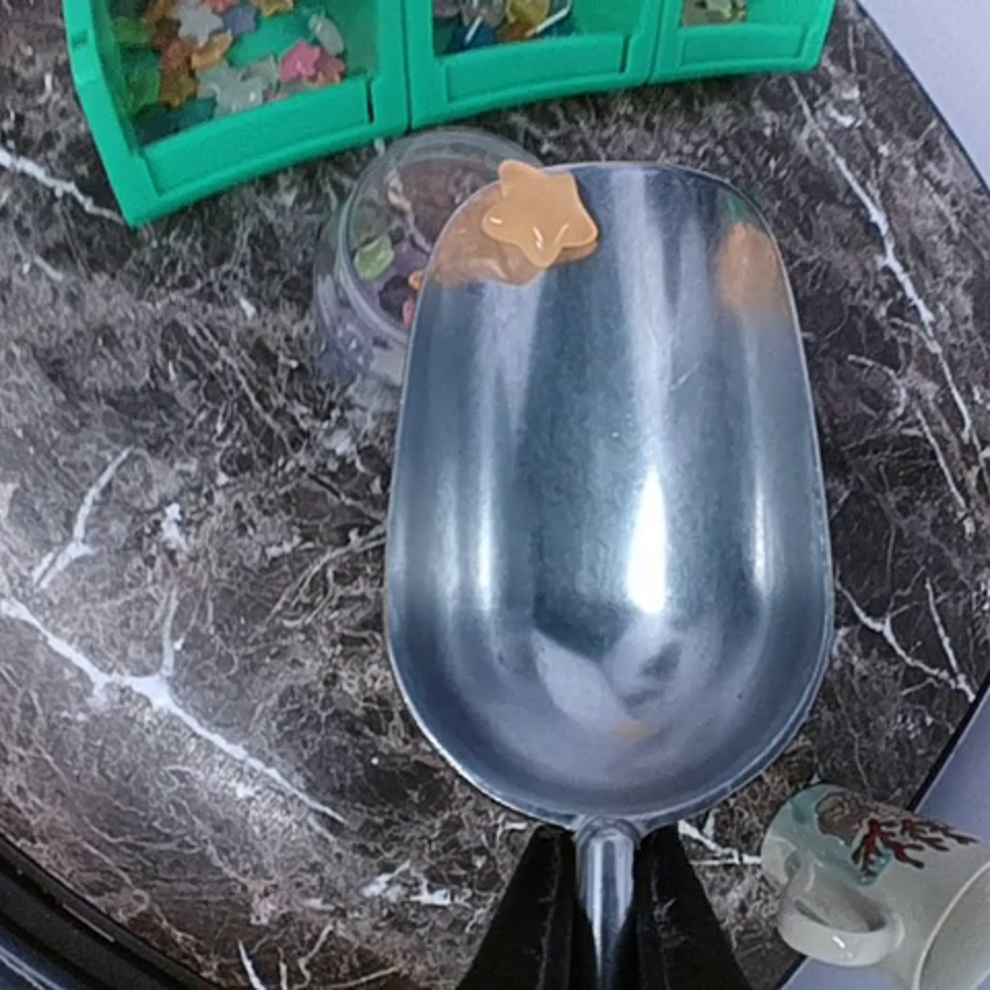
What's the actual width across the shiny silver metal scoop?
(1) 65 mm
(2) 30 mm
(1)
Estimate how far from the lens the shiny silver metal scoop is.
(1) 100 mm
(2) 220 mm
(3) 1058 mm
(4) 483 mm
(1)
